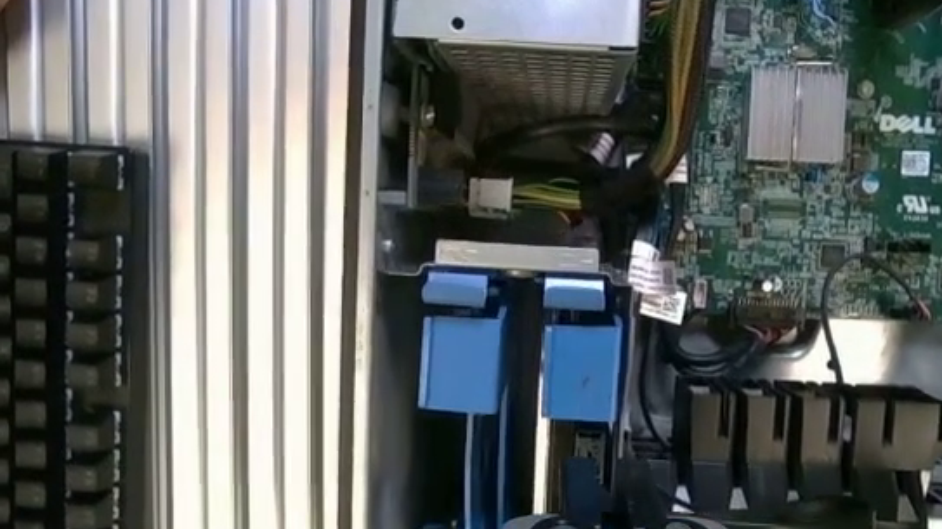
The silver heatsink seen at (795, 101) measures 4.4 cm across.
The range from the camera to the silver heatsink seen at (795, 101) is 31.1 cm.
